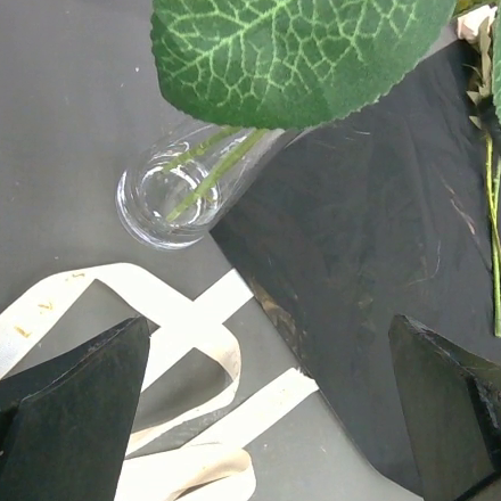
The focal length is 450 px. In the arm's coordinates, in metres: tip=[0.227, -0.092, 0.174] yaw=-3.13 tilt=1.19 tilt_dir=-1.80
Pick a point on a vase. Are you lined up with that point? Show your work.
Vase: pixel (161, 215)
Spot straight below the gripper: (141, 354)
Error right in the image: about 0.004 m
Error up in the image: about 0.092 m
Image right, in the arm's axes = (cos(yaw), sin(yaw)) = (cos(-3.13), sin(-3.13)) = (-1.000, -0.012)
Image up, in the arm's axes = (-sin(yaw), cos(yaw)) = (0.012, -1.000)
Move = error right * image right + error up * image up = 0.004 * (-1.000, -0.012) + 0.092 * (0.012, -1.000) = (-0.003, -0.092) m
New position = tip + move = (0.227, -0.092) + (-0.003, -0.092) = (0.224, -0.184) m
Distance to move = sqrt((-0.003)^2 + (-0.092)^2) = 0.092 m
Lined up (within 0.02 m)? 0.092 >= 0.02, so no
